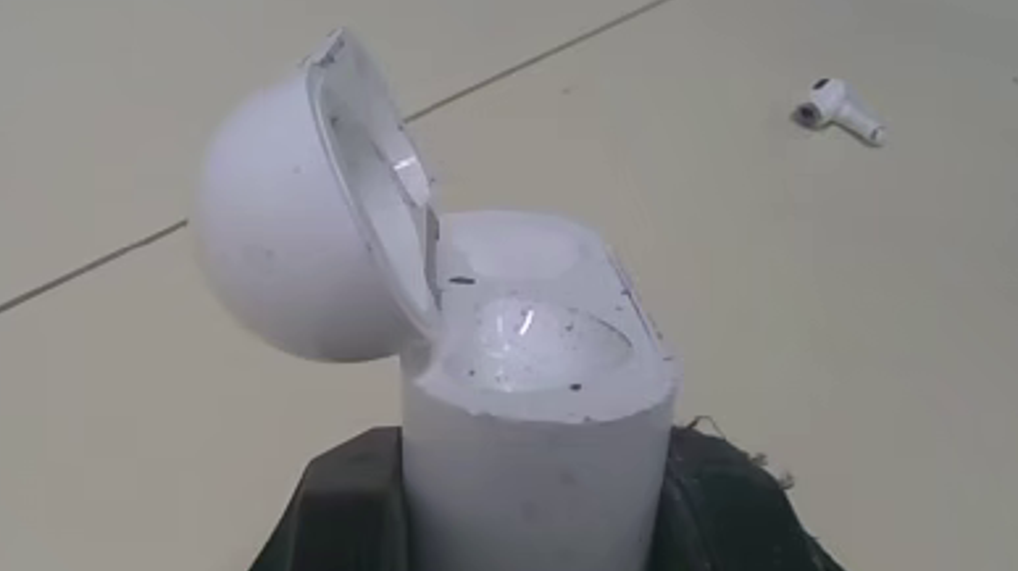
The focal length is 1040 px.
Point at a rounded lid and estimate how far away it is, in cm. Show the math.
Location: (311, 217)
Edge pixels: (256, 95), (377, 355)
Span in the image = sqrt((377 - 256)**2 + (355 - 95)**2) = 287 px
True span ~ 2.1 cm
Distance from the camera = focal length * true span / span in the image = 1040 * 2.1 / 287 = 7.6 cm
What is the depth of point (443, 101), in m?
0.335
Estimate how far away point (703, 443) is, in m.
0.084
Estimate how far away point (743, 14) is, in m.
0.418
